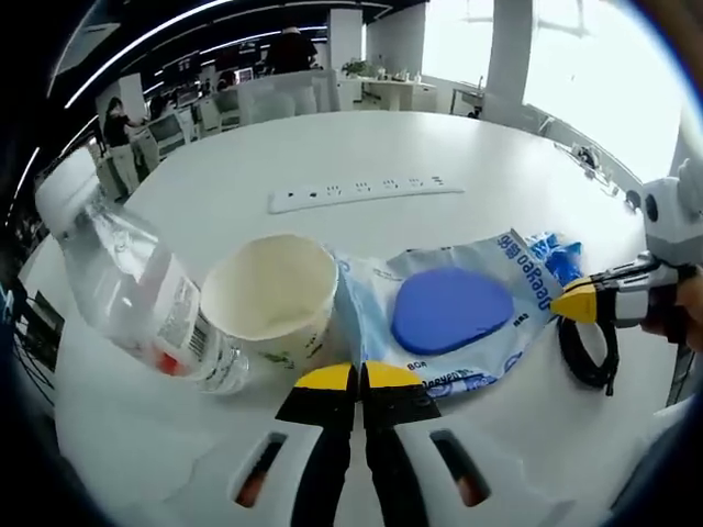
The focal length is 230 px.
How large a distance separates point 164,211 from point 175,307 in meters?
0.375

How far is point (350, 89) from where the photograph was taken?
7.739 ft

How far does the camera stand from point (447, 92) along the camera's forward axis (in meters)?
2.663

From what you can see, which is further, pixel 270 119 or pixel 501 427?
pixel 270 119

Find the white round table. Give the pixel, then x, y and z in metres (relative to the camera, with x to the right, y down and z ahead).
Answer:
(528, 165), at (0.473, -0.266, 0.473)

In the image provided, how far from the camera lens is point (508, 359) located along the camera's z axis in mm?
133

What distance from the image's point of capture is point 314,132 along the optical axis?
1.723 ft

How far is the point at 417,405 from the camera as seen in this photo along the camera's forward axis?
72 millimetres

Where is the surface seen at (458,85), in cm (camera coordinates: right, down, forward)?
(146.2, -257.4, 241.4)

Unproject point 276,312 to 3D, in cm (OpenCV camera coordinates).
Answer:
(-5.3, 3.3, 13.9)

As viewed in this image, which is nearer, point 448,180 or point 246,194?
point 246,194

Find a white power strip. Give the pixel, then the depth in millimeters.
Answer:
[363,192], 314 millimeters

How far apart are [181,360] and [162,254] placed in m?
0.052

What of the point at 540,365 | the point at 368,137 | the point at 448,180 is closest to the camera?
the point at 540,365

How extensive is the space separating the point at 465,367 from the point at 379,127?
0.601m

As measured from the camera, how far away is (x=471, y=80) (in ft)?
7.245

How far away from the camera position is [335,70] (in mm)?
754

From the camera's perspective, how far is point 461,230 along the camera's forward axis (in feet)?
0.869

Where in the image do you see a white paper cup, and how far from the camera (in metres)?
[272,294], 0.134 metres

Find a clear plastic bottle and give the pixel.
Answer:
(143,296)

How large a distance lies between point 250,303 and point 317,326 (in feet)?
0.160
